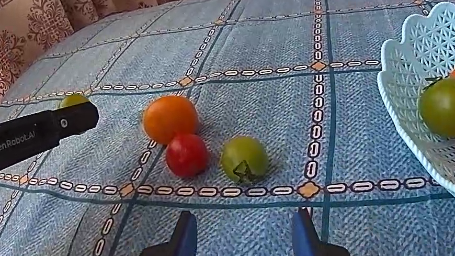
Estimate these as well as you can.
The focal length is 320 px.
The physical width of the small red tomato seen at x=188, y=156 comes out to 1.1 inches.
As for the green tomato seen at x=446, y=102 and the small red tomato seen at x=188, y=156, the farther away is the small red tomato.
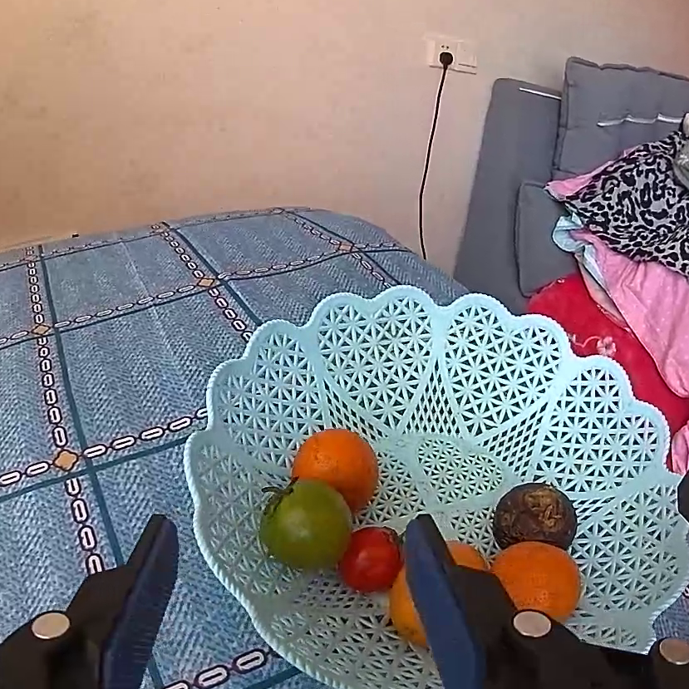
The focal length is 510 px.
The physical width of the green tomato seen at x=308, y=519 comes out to 1.4 inches.
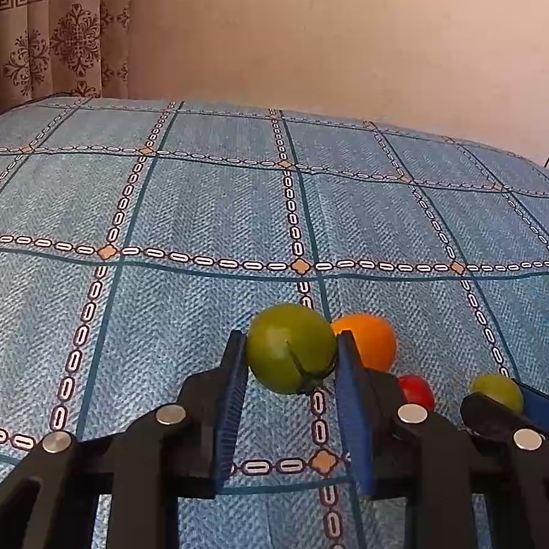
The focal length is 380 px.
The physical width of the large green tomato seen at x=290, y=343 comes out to 1.1 inches.
